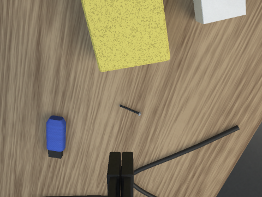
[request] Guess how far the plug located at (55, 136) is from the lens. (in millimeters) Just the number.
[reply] 265
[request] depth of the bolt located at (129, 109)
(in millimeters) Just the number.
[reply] 257
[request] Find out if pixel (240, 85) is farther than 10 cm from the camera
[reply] yes
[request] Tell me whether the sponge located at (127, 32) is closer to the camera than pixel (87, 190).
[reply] yes
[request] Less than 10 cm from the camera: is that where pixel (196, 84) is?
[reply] no
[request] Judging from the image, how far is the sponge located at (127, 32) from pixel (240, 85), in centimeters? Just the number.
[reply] 13.6
